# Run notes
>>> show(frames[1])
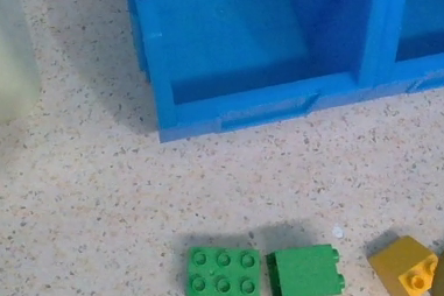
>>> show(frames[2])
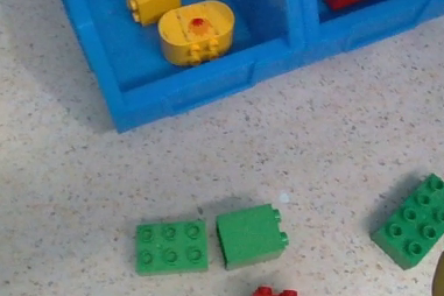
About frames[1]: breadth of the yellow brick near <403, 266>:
3.9cm
